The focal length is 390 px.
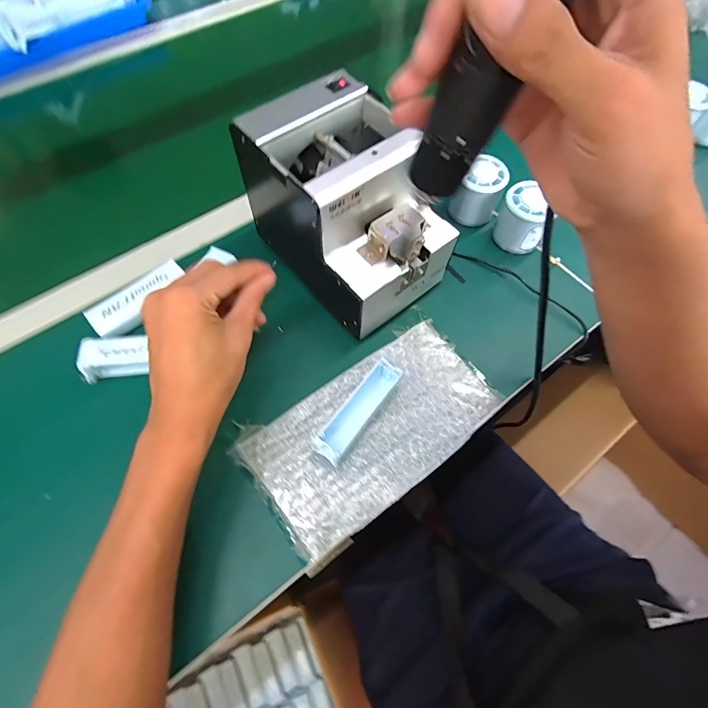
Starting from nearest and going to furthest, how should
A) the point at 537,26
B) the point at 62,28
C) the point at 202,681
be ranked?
the point at 537,26 < the point at 62,28 < the point at 202,681

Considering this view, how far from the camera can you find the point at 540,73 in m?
0.145

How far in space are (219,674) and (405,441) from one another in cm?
72.6

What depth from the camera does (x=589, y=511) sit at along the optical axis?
3.223 feet

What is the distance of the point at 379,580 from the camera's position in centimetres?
50.6

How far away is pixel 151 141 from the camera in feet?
3.448

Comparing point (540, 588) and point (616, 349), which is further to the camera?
point (540, 588)

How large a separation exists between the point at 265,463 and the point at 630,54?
1.119ft

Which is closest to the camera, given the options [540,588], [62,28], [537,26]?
[537,26]

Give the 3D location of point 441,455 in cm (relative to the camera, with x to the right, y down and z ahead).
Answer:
(7.8, 9.1, 35.0)

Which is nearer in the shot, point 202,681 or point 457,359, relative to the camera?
point 457,359

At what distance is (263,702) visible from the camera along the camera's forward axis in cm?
73.4

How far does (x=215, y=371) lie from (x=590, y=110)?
249 mm

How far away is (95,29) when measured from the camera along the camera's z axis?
0.629 metres

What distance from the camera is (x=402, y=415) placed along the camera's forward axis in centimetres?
36.8

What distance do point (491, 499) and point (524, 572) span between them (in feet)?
0.524

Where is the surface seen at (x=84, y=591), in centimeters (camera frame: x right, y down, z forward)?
(-16.7, 14.7, 24.2)

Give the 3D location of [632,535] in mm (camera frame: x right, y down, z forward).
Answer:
(676, 440, 948)

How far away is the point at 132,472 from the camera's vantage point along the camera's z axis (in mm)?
273

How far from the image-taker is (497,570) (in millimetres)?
448

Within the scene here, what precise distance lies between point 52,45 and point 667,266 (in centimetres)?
85.1

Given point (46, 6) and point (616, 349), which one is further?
point (46, 6)

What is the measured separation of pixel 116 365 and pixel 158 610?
0.711ft
